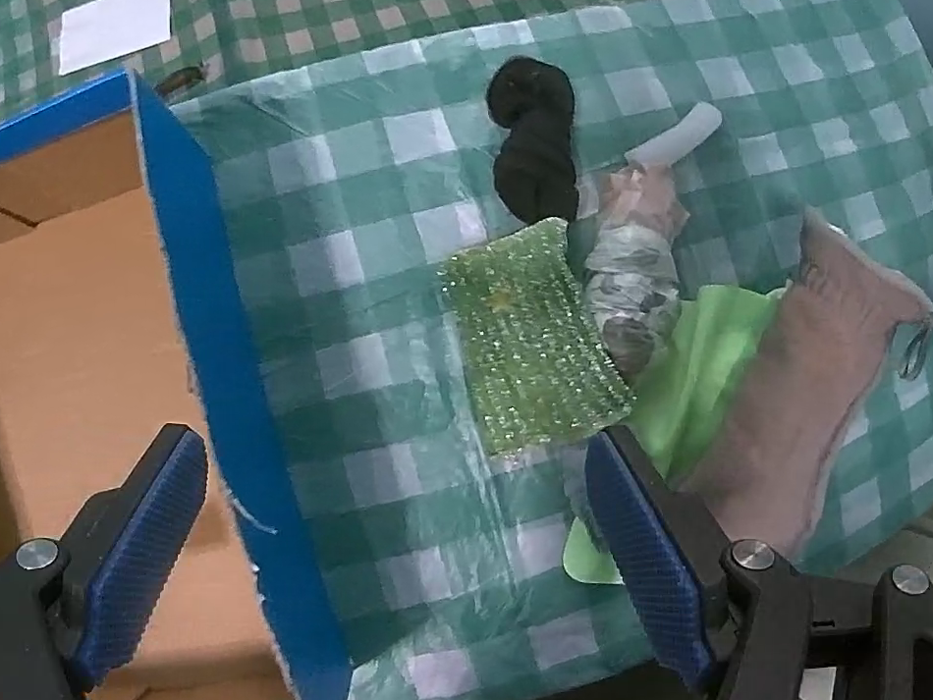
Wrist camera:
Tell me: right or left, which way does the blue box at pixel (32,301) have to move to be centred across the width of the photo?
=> right
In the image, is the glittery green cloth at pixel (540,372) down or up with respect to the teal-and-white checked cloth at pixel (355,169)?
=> down
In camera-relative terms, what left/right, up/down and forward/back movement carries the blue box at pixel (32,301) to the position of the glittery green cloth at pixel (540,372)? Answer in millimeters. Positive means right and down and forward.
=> 293, 29, -48
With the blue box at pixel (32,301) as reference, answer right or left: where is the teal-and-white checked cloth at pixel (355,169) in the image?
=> right
